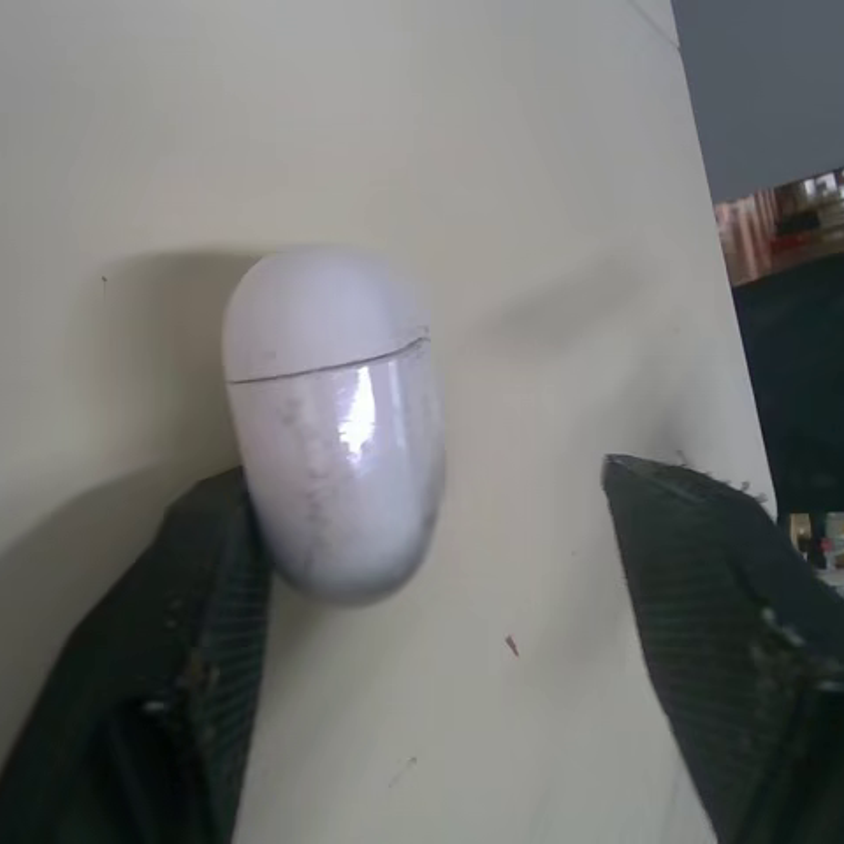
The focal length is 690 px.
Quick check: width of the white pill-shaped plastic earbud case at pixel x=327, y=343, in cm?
2.5 cm
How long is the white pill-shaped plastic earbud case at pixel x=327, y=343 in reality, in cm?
4.3 cm
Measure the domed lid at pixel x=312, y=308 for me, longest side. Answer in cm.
2.4 cm
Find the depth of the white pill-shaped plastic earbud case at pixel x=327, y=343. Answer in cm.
7.7 cm
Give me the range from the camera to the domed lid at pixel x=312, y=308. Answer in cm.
7.8 cm
